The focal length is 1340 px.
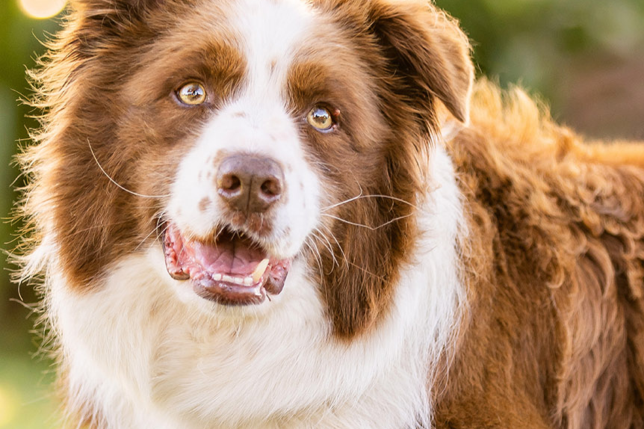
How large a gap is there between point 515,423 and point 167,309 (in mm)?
908

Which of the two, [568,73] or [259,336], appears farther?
[568,73]

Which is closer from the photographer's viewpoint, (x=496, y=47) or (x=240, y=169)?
(x=240, y=169)

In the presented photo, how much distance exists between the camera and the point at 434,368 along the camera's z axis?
3349 millimetres

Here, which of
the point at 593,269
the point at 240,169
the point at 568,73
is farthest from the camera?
the point at 568,73

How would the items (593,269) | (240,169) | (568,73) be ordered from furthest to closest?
(568,73) > (593,269) > (240,169)

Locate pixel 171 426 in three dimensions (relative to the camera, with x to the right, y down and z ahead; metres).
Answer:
(-0.38, 0.54, 3.47)

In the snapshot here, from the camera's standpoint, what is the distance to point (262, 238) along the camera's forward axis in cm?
307

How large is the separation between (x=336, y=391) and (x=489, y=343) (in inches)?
16.5

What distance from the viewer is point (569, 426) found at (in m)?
3.49

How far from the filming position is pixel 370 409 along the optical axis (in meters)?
3.31

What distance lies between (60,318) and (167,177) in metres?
0.61

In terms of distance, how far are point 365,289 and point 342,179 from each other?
28 centimetres

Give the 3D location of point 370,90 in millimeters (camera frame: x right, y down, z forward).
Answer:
(124, -317, 3431)

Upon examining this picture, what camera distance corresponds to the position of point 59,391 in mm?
3954

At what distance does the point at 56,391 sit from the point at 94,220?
0.84m

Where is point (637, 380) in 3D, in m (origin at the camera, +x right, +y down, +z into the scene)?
(0.86, 0.45, 3.60)

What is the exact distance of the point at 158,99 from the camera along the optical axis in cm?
331

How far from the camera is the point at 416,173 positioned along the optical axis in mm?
3455

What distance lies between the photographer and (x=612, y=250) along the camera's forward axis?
11.9 feet

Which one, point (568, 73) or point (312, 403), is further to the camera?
point (568, 73)

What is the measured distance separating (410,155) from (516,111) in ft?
2.34

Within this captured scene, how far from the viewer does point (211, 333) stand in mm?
3335
